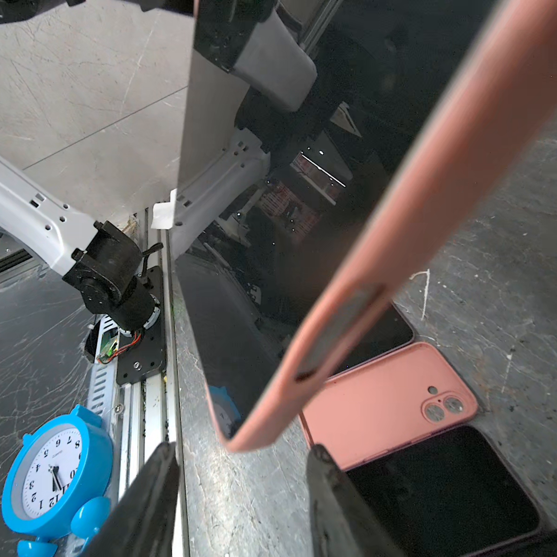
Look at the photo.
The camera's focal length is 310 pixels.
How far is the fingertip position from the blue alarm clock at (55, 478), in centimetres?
33.8 centimeters from the fingertips.
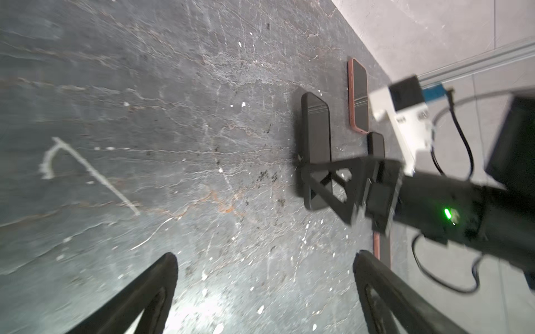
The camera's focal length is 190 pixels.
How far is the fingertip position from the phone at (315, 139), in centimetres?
20.0 centimeters from the fingertips.
